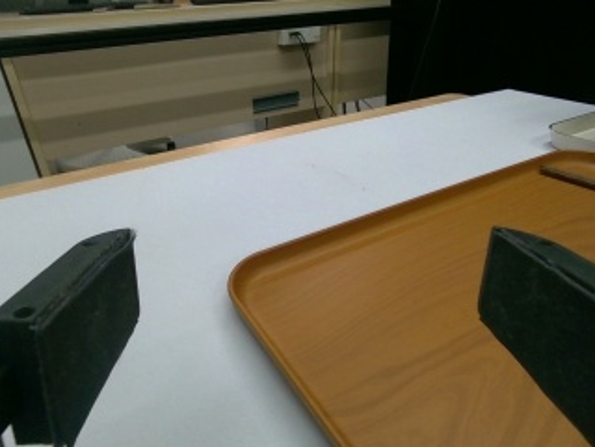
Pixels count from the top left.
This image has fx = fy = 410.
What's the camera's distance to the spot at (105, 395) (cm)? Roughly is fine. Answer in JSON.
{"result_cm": 18}
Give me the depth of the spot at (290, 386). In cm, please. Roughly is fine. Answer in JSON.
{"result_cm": 19}
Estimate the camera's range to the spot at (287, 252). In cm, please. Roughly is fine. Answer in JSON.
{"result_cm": 26}
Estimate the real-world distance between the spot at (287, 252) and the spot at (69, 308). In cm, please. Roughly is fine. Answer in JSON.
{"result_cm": 20}
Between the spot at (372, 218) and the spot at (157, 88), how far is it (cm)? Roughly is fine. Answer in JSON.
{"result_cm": 123}
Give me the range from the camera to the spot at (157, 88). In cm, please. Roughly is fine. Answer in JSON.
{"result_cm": 132}
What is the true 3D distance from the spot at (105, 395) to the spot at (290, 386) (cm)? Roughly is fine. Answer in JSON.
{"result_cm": 9}
